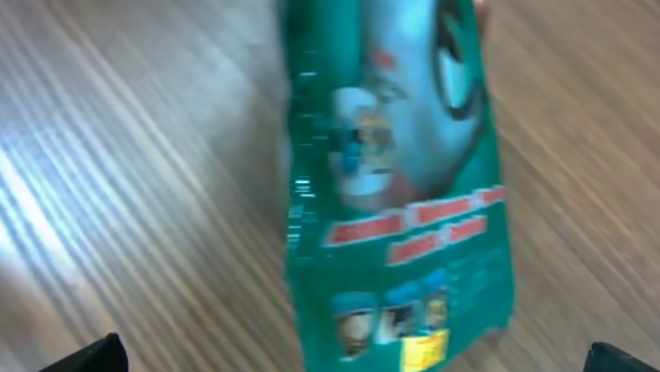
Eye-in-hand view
How much distance separates the camera from the spot at pixel <42, 350>, in centimetres? Answer in a sentence.
Its depth is about 25.0 cm.
Hey, which is nearer the camera, the spot at pixel <41, 35> or the spot at pixel <515, 205>? Answer in a sentence.
The spot at pixel <515, 205> is nearer the lens.
Estimate depth: the spot at pixel <5, 188>. Give it in centimetres. Tell me briefly.
Looks like 26.4 cm.
Looking at this photo, what's the depth of the spot at pixel <531, 29>, in centimetres? Tell me briefly.
Close to 24.9 cm.
The spot at pixel <66, 67>: more than 16 cm from the lens or not?
Yes
How far does the spot at pixel <652, 2> lie from the point of view of this shot, in centimetres? Tell me briefly.
Estimated at 24.5 cm.
what's the real distance the spot at pixel <515, 205> to the spot at pixel <652, 2>
Give it in centimetres. Tell me briefly.
Around 13.5 cm, point to point.
